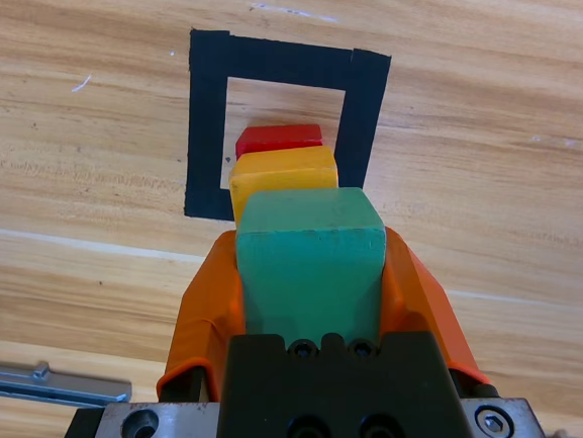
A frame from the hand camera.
Which is nearest the camera out of the green block at (307, 267) and the tape rectangle at (205, 124)? Reply in plain English.
Answer:
In the depth comparison of the green block at (307, 267) and the tape rectangle at (205, 124), the closer one is the green block.
What distance is the surface at (198, 151) from the camera at, in mm? Reply in plain English.
Answer:
Along the camera's viewing axis, the surface at (198, 151) is 224 millimeters out.
closer one? the surface at (280, 435) / the surface at (258, 139)
Reply in plain English.
Answer:
Of the surface at (280, 435) and the surface at (258, 139), the camera is closer to the surface at (280, 435).
Between the green block at (307, 267) and the tape rectangle at (205, 124), how far is it, in mm? Reply in plain English.
Answer:
The Euclidean distance from the tape rectangle at (205, 124) to the green block at (307, 267) measures 133 millimeters.
